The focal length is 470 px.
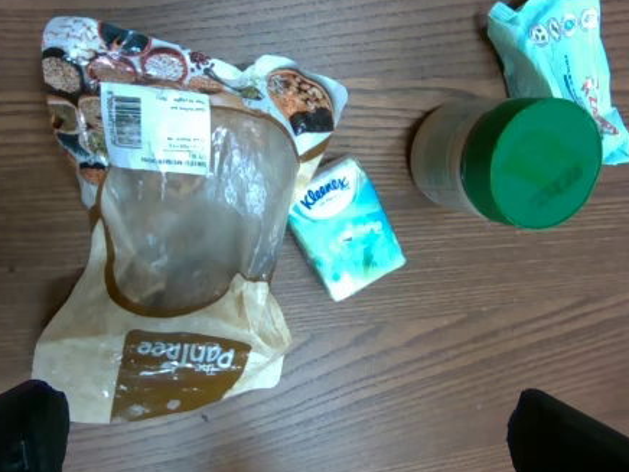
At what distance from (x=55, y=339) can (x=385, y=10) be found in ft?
0.869

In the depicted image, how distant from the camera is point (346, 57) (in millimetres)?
284

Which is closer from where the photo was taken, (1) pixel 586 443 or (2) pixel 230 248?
(1) pixel 586 443

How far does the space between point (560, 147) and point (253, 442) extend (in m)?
0.267

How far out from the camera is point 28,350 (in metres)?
0.268

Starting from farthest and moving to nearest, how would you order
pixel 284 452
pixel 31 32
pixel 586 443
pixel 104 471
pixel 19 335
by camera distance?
pixel 284 452 > pixel 104 471 > pixel 19 335 > pixel 31 32 > pixel 586 443

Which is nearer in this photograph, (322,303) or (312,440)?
(322,303)

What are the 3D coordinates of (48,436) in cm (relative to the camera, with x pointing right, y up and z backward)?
(-5.4, -4.1, -9.0)

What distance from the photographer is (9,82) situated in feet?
0.773

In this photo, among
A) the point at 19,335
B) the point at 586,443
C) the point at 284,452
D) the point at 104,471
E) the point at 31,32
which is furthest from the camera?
the point at 284,452

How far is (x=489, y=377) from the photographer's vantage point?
0.373m

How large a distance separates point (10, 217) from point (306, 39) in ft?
0.643

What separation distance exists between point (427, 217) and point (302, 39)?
141mm

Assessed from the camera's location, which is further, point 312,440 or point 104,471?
point 312,440

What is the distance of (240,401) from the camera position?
0.317 m

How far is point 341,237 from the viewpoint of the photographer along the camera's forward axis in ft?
0.913

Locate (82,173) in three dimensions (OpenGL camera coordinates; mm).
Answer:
(-116, 31, -228)

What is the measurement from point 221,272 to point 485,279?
20.2 centimetres

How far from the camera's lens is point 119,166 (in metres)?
0.221

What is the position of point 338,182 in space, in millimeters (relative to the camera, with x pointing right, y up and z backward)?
(13, 31, -273)

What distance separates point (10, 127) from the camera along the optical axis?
0.240 m

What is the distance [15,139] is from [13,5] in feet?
0.221

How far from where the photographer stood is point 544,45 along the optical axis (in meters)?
0.290
